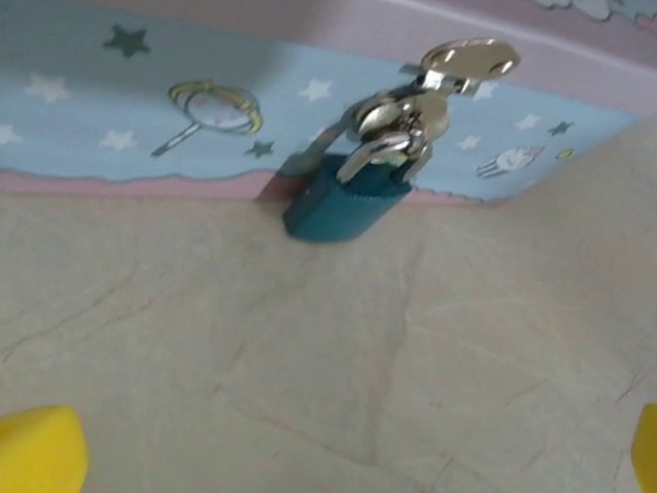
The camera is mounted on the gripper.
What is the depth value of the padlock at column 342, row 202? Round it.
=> 13 cm
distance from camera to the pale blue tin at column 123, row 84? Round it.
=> 9 cm
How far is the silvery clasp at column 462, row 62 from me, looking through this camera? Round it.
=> 10 cm
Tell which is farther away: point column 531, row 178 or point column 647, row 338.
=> point column 647, row 338
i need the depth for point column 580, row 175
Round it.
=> 23 cm
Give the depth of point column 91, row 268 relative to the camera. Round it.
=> 12 cm
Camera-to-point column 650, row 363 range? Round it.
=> 20 cm
